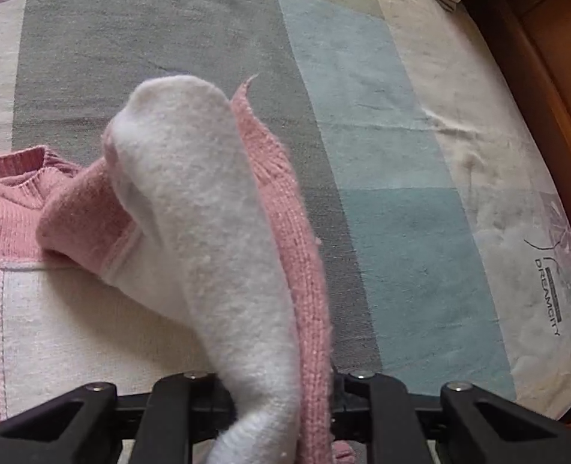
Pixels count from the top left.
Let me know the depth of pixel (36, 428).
7cm
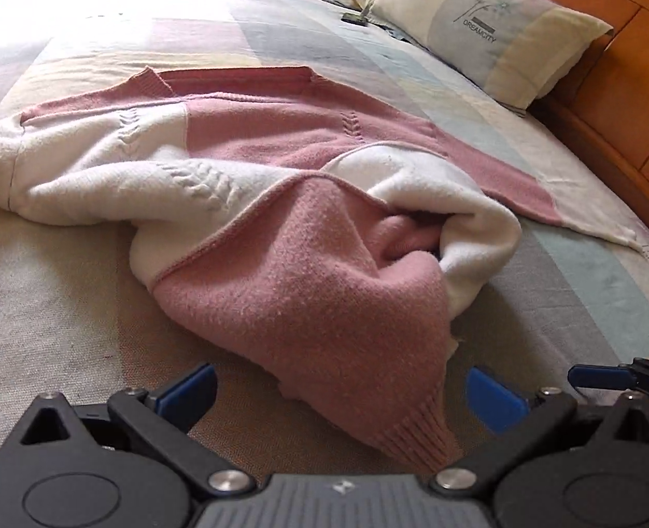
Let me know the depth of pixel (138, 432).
7cm
